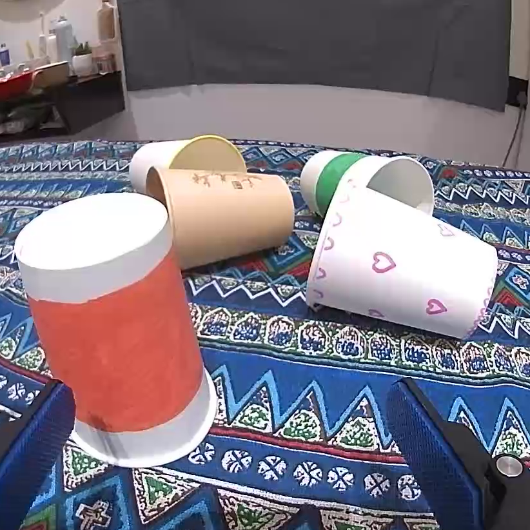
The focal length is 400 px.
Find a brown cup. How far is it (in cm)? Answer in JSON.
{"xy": [220, 215], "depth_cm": 23.2}
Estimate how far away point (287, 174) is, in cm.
39.5
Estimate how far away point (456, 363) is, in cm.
18.0
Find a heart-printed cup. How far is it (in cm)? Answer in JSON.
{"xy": [392, 258], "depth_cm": 17.3}
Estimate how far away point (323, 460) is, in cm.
14.4
